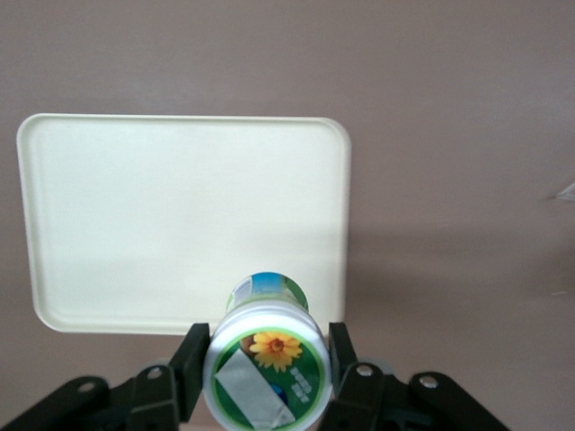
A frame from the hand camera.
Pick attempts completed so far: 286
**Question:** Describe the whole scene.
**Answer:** A black two-fingered gripper holds a white container whose green label shows a yellow-orange flower. Behind it, a pale rectangular tray with rounded corners lies empty on a plain brownish surface. A small piece of something whitish is just visible at the right edge.

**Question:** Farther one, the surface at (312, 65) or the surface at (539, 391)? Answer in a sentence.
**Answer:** The surface at (539, 391) is the more distant one.

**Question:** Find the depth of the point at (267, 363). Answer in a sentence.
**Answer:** That's 135 mm.

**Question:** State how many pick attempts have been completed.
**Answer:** 286 pick attempts

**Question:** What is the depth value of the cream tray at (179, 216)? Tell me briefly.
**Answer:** Roughly 422 mm.

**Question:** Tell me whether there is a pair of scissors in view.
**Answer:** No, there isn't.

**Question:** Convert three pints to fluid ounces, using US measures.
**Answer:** Three US pints equal 48 US fluid ounces.

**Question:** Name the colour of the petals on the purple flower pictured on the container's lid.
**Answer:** The flower on the lid isn't purple; its petals are yellow-orange.

